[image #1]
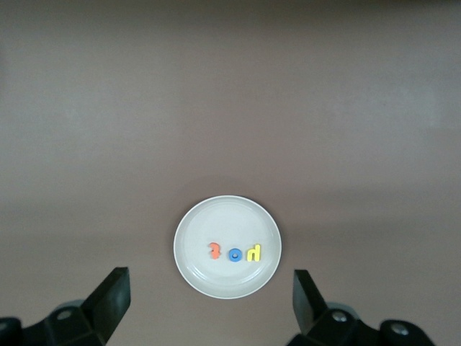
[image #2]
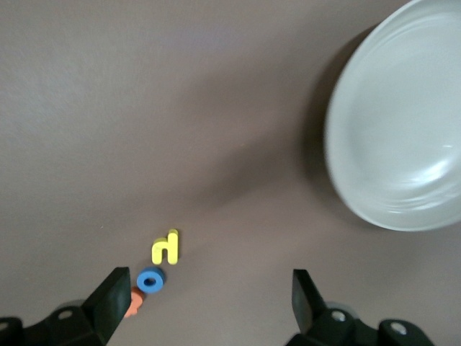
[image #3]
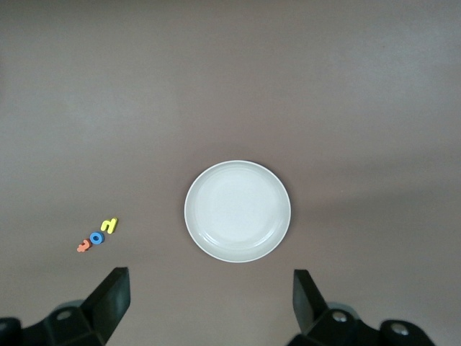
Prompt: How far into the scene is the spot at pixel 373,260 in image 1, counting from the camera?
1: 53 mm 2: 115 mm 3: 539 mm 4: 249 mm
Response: 3

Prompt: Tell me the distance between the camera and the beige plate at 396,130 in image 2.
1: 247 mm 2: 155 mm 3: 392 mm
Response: 1

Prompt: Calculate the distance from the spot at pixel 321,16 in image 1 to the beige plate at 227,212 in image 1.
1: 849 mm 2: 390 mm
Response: 2

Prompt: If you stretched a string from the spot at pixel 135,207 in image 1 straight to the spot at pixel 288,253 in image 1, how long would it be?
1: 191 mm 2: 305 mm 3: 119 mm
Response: 2

